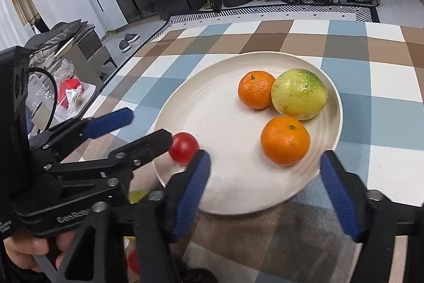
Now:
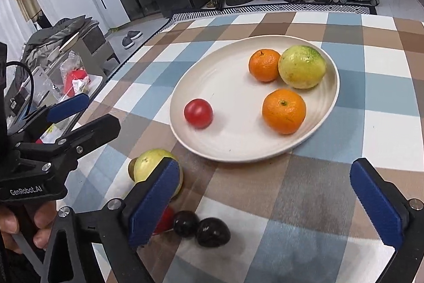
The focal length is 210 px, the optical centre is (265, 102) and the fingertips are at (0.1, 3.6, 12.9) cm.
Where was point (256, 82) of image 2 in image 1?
[247, 109]
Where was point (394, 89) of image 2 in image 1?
[403, 117]
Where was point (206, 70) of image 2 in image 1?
[193, 92]
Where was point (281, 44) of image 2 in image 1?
[276, 63]
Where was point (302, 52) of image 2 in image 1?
[299, 79]
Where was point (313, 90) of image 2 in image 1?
[313, 121]
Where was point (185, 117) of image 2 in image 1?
[169, 153]
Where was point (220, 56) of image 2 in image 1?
[209, 76]
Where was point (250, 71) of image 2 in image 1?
[240, 97]
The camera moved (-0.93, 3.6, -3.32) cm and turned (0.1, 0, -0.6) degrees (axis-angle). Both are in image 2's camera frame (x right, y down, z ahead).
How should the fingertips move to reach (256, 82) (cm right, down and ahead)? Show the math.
Same point in image 1: (247, 109)
Lens distortion: small
Corrected for the turn = (247, 109) rotated by (-0.1, 0, 0.6) degrees = (247, 109)
Parallax in y = 109 - 82 = 27 px
Pixels from centre = 109 - 102 = 7 px
Depth = (focal length * move down - pixels from centre * move ahead) / parallax = (210 * 3.6 - 7 * (-3.32)) / 27 = (756 - (-23.24)) / 27 = 779.24 / 27 = 28.9 cm
Right of the camera = (x - centre x) * depth / focal length = (256 - 265) * 28.9 / 210 = -1.2 cm
Down from the camera = (y - centre y) * depth / focal length = (82 - 102) * 28.9 / 210 = -2.8 cm
From the fingertips = (right, down, depth) - fingertips = (-1.2, -2.8, 28.9) - (0.1, 3.6, 12.9) = (-1.3, -6.4, 16.0) cm
Between the fingers? no
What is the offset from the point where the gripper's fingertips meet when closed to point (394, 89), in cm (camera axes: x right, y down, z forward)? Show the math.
Same point in image 1: (403, 117)
Lens distortion: too large to triangulate
Depth ≈ 23.5 cm
Right of the camera ≈ 16.7 cm
Down from the camera ≈ -1.7 cm
From the fingertips = (right, down, depth) - fingertips = (16.7, -1.7, 23.5) - (0.1, 3.6, 12.9) = (16.6, -5.3, 10.6) cm
Between the fingers? no
